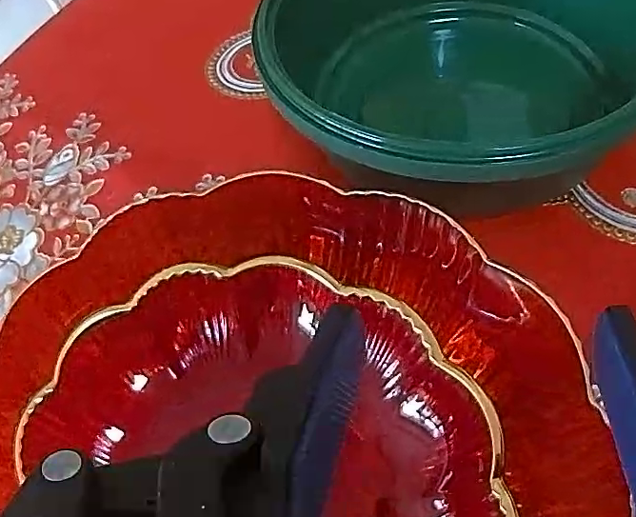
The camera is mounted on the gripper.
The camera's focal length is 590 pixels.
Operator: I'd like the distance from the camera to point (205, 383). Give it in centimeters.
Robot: Roughly 20.7 cm.
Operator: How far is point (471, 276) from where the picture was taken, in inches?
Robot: The camera is 6.7 in from point (471, 276).
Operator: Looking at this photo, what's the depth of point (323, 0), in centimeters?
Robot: 26.2 cm from the camera.
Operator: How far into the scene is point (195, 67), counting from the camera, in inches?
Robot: 12.4 in, roughly.
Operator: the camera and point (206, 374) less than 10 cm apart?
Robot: no
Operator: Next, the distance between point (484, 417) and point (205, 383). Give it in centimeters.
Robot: Close to 9.9 cm.
